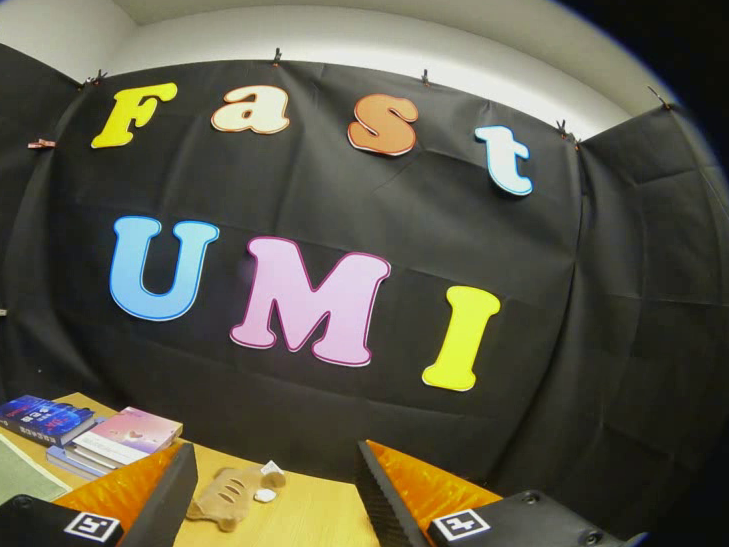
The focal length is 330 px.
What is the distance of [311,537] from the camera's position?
0.400 metres

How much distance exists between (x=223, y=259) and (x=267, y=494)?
648 mm

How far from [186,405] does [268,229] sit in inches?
23.22

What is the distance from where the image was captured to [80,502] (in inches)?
1.86

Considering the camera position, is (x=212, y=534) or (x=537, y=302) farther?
(x=537, y=302)

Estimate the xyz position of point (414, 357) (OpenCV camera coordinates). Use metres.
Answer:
(0.134, 0.238, 0.807)

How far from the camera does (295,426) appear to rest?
74.2 cm

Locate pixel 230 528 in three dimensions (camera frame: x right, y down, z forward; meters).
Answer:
(-0.196, 0.496, 0.358)

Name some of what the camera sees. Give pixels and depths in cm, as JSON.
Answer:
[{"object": "small tan plush toy", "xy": [230, 496], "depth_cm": 41.4}]

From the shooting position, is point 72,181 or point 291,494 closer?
point 291,494

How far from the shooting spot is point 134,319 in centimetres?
73.1

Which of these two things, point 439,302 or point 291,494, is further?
point 439,302

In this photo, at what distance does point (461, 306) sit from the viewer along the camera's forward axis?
0.842m

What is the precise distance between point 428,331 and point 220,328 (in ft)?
1.741

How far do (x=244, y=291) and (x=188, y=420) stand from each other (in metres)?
0.447

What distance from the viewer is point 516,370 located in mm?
845

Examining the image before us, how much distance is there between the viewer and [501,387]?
833 mm

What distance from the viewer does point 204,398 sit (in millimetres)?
726
